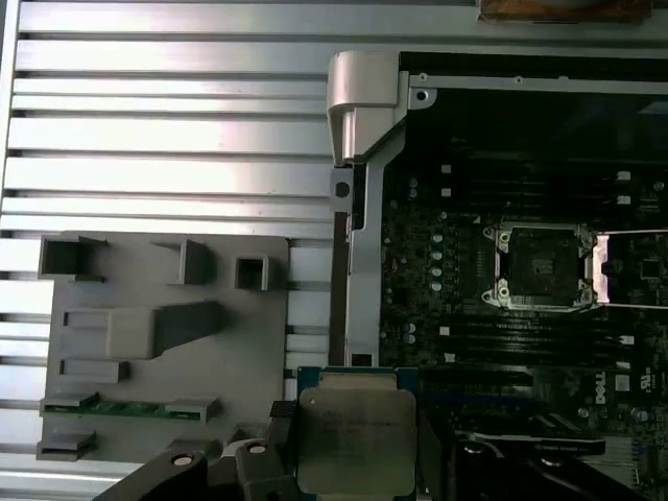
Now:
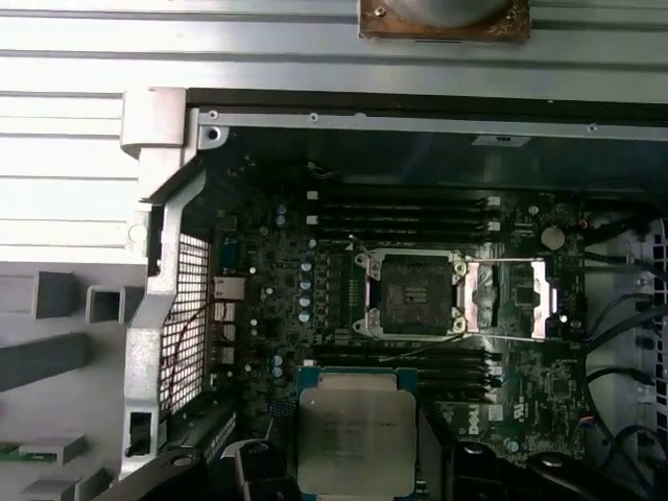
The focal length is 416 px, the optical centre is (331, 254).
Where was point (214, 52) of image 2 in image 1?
[337, 34]
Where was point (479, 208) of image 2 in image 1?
[606, 183]
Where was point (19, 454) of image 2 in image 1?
[164, 412]
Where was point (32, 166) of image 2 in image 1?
[165, 143]
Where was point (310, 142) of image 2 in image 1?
[492, 108]
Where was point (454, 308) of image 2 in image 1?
[581, 280]
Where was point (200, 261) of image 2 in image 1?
hidden
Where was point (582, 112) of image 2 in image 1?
out of view
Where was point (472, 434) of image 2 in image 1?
[599, 404]
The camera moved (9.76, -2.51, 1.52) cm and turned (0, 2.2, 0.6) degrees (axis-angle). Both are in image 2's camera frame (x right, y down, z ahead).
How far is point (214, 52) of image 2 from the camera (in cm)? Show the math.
In image 1: (337, 34)
Lens distortion: small
With the camera's turn undone = (337, 34) rotated by (0, -2.2, -0.6) degrees = (319, 34)
Disparity in x = 319 - 214 = 105 px
Pixels from centre = 319 - 331 = -12 px
Depth = (focal length · move right - pixels from centre · move ahead) / disparity = (416 · 9.76 - (-12) · 1.52) / 105 = (4060.16 - (-18.24)) / 105 = 4078.4 / 105 = 38.8 cm
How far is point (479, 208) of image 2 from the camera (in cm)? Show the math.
In image 1: (606, 183)
Lens distortion: small
With the camera's turn undone = (606, 183) rotated by (0, -2.2, -0.6) degrees = (583, 182)
Disparity in x = 583 - 479 = 104 px
Pixels from centre = 583 - 331 = 252 px
Depth = (focal length · move right - pixels from centre · move ahead) / disparity = (416 · 9.76 - 252 · 1.52) / 104 = (4060.16 - 383.04) / 104 = 3677.12 / 104 = 35.4 cm
